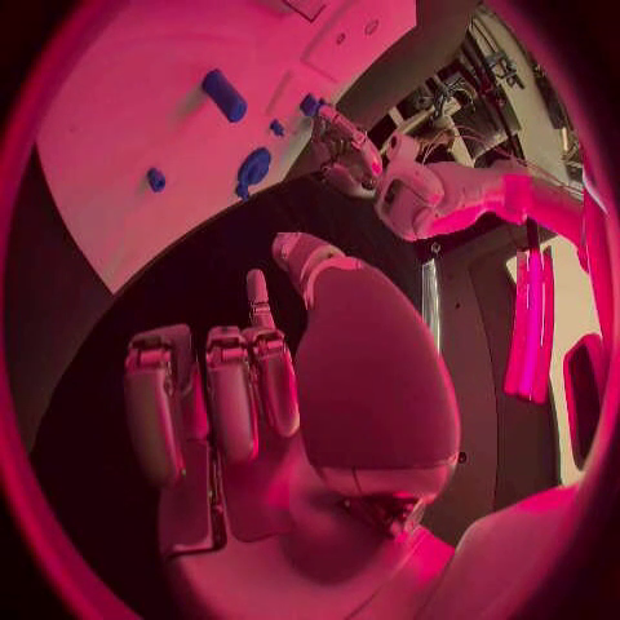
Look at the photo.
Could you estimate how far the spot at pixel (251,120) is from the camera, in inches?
~5.9 in
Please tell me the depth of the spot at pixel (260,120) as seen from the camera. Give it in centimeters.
~15.8 cm
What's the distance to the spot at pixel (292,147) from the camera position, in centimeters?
~28.1 cm
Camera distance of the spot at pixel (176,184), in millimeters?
~135 mm
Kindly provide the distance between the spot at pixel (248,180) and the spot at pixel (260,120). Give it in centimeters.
~8.7 cm
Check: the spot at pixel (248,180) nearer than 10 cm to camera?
no
